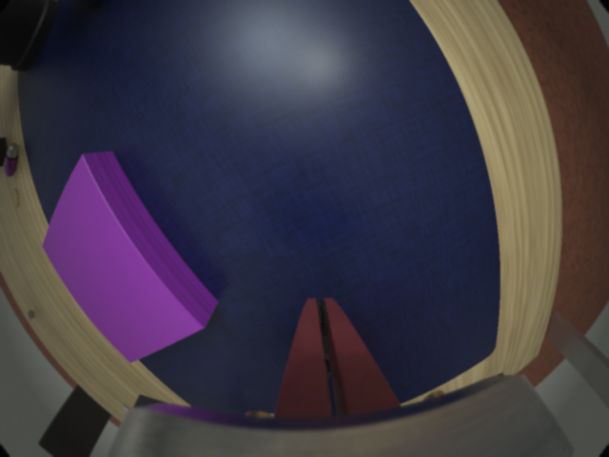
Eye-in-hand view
- fingertips to the box located at (122, 263): 111mm
- fingertips to point (406, 186): 80mm
- fingertips to point (322, 120): 89mm
- fingertips to point (158, 320): 99mm
